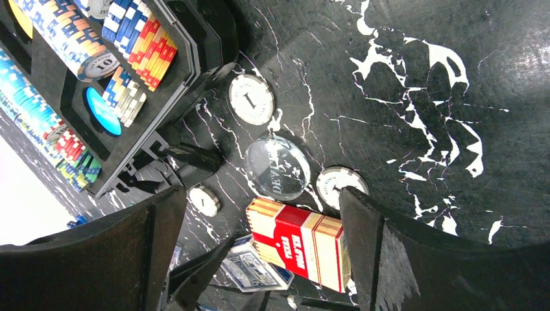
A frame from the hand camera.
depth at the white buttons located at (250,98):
20.9 centimetres
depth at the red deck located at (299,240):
23.6 centimetres
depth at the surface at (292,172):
22.3 centimetres
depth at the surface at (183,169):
27.3 centimetres
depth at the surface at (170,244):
12.7 centimetres
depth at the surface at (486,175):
15.4 centimetres
